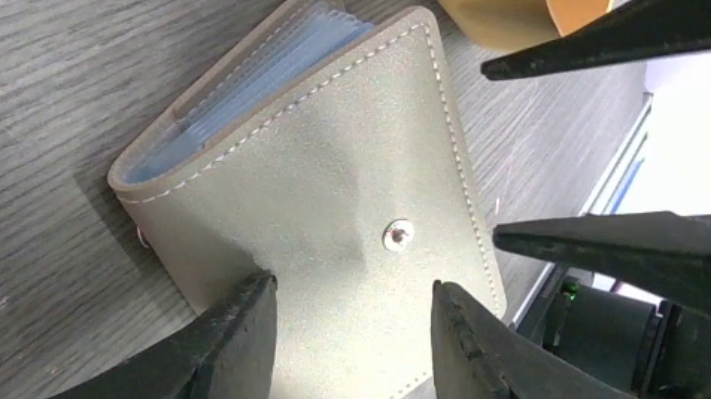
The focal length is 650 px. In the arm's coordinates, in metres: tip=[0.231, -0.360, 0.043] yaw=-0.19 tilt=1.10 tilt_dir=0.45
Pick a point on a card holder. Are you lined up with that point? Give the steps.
Card holder: pixel (295, 173)
Where the gripper would land if lowered vertically: (321, 283)
Gap right in the picture ~ -0.010 m
Gap up in the picture ~ 0.029 m
Picture right, in the arm's axes = (cos(yaw), sin(yaw)) = (cos(-0.19), sin(-0.19)) = (0.982, -0.189)
Picture up, in the arm's axes = (-sin(yaw), cos(yaw)) = (0.189, 0.982)
Move = gap right * picture right + gap up * picture up = -0.010 * (0.982, -0.189) + 0.029 * (0.189, 0.982) = (-0.004, 0.030) m
Target = tip + move = (0.231, -0.360) + (-0.004, 0.030) = (0.227, -0.330) m
Length of the move = sqrt((-0.004)**2 + 0.030**2) = 0.030 m
Lined up (within 0.02 m)? 0.030 >= 0.02, so no
